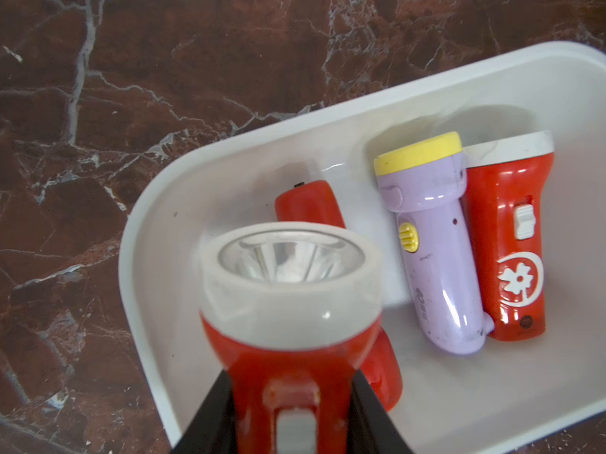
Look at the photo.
What depth does the camera see the white emblem @ (517, 277) at? Reply in plain English.

Somewhere near 6.1 inches.

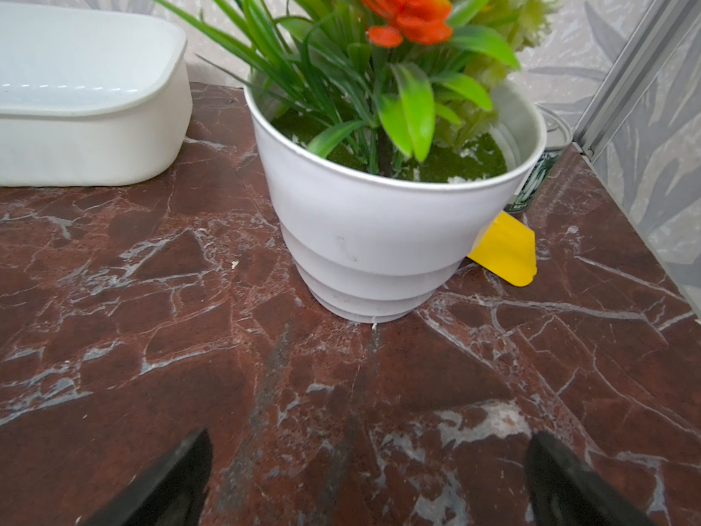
What depth does the camera see the yellow tag @ (507, 257) at? Reply in plain English.

Somewhere near 9.4 inches.

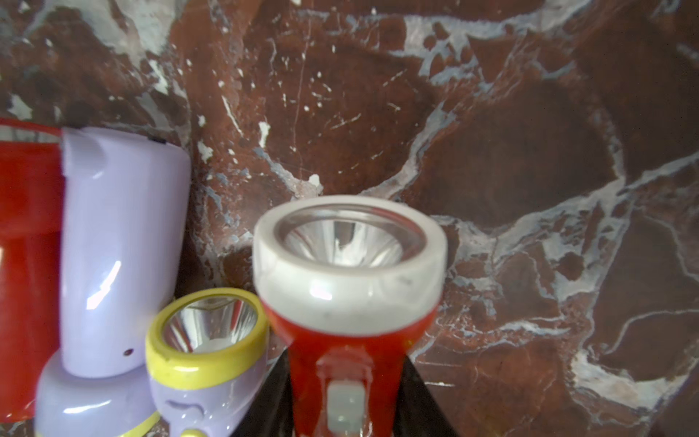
What depth does the camera see the counter @ (492, 151) at? Reply in plain English.

Somewhere near 4.3 inches.

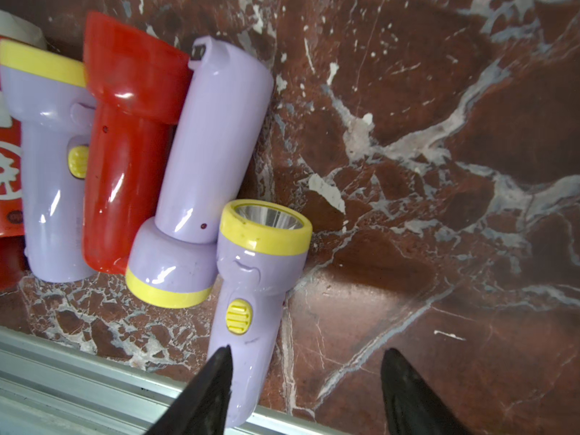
What depth does the camera see the end lilac flashlight @ (255, 300) at? Reply in plain English.

Somewhere near 4.7 inches.

